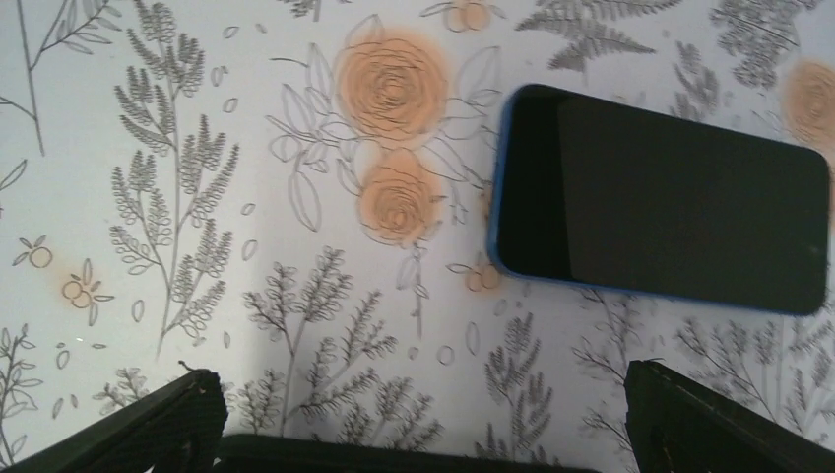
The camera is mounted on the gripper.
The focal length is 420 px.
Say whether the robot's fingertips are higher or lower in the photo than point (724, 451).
Higher.
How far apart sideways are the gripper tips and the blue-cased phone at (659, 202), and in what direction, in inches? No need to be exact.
Right by 3 inches.
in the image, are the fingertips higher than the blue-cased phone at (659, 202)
No.
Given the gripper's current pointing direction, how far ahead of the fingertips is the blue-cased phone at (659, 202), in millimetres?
82 millimetres.
